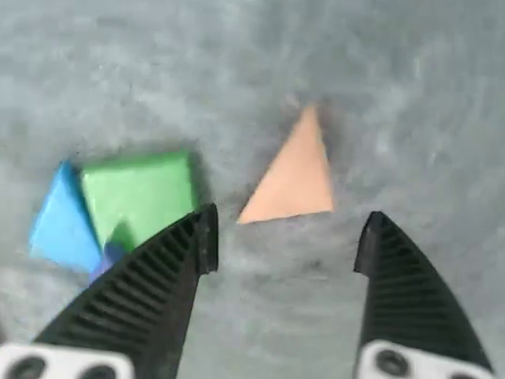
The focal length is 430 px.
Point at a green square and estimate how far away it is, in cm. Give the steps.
Location: (138, 195)
Opposite edges: (89, 211), (194, 191)
Size in pixels = sqrt((194 - 89)**2 + (211 - 191)**2) = 107 px
Physical size ~ 3.8 cm
Distance from the camera = focal length * physical size / size in pixels = 430 * 3.8 / 107 = 15.3 cm
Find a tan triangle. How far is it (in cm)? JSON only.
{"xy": [293, 187], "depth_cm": 14.9}
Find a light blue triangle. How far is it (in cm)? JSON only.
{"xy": [62, 237], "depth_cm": 15.5}
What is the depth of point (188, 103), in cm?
14.4
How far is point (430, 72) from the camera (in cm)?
13.9
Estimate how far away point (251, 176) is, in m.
0.15
